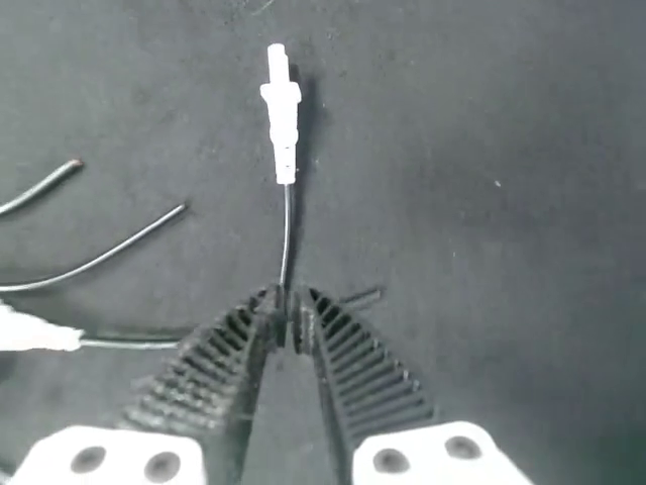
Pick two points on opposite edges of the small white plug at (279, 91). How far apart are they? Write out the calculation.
Real size ≈ 5.4 cm
Opposite edges: (271, 44), (295, 173)
Size in the image = sqrt((295 - 271)^2 + (173 - 44)^2) = 131 px
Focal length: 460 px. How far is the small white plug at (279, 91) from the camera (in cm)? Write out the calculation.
Depth = focal length * real size / size in the image = 460 * 5.4 / 131 = 19.0 cm
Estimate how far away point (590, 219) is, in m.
0.191
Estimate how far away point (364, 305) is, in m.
0.198
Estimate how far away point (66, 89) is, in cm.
19.8
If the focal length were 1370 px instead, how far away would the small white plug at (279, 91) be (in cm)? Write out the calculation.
Depth = focal length * real size / size in the image = 1370 * 5.4 / 131 = 56.5 cm
